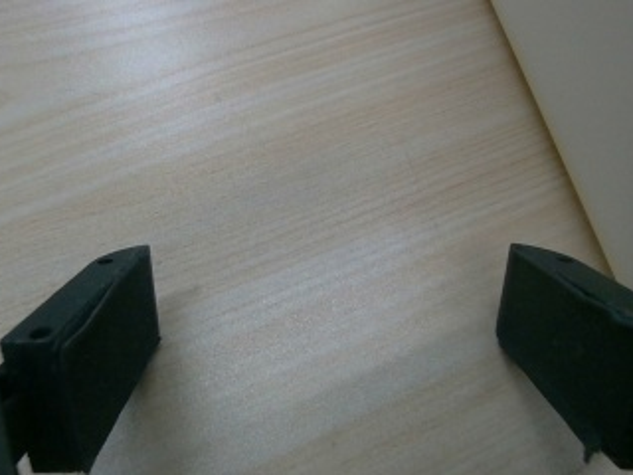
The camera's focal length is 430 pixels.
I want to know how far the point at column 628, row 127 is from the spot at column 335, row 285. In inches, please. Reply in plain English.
About 3.4 inches, straight-line.
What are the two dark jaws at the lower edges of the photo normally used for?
Gripping objects
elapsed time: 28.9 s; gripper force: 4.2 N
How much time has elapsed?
28.9 s
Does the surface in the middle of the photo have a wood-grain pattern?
Yes, it does
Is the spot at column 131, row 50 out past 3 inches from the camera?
Yep
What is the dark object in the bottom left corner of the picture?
A gripper finger
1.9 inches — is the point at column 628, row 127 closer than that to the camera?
Nope
